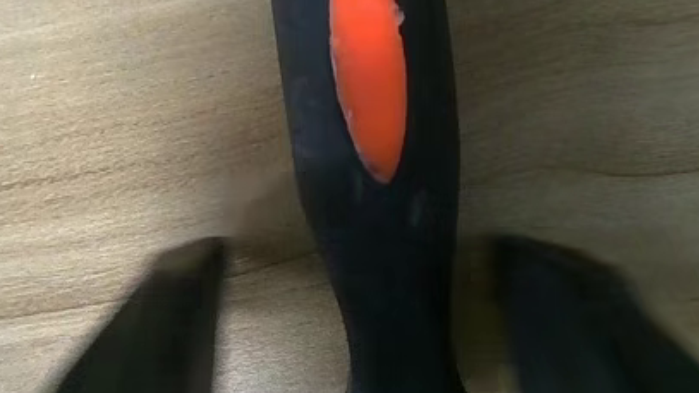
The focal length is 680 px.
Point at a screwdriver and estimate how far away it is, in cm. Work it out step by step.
Pixel: (371, 131)
Edge pixels: (302, 207), (457, 189)
Span in pixels = sqrt((457 - 302)**2 + (207 - 189)**2) = 156 px
Real span ~ 2.2 cm
Depth = focal length * real span / span in pixels = 680 * 2.2 / 156 = 9.6 cm
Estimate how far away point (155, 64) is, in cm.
11.6
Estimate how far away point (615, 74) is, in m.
0.107
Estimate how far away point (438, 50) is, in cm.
9.3
